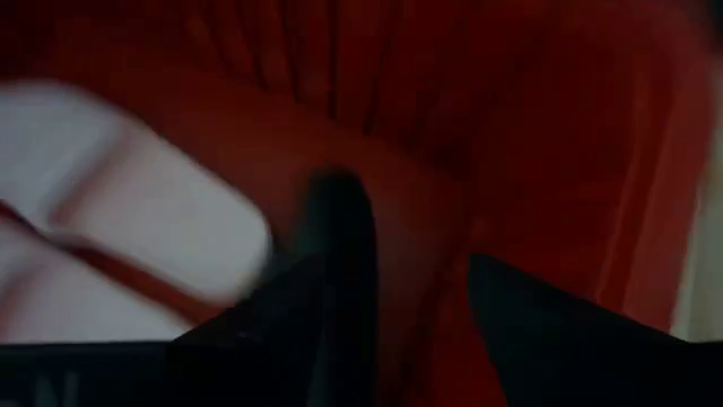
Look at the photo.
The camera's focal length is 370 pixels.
Operator: How far is the point at (290,196) from me, looking through this camera? [meters]
Robot: About 0.279 meters.
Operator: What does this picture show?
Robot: A dim, blurry close-up shows dark gripper fingers in front of a red ridged surface, with pale rounded objects on the left.
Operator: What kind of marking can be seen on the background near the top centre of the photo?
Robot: It has dark lines running down it, like grooves or ridges.
Operator: Does the point at (223,163) or the point at (529,311) sit farther from the camera?
Robot: The point at (223,163).
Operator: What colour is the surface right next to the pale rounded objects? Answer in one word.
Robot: Red
Operator: the depth at the point at (102,215)? [meters]
Robot: About 0.248 meters.
Operator: how far is the point at (102,215) from the point at (529,311) in real life
[meters]
Robot: About 0.275 meters.
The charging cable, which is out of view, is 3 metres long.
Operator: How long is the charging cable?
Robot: The charging cable is 3 metres long.
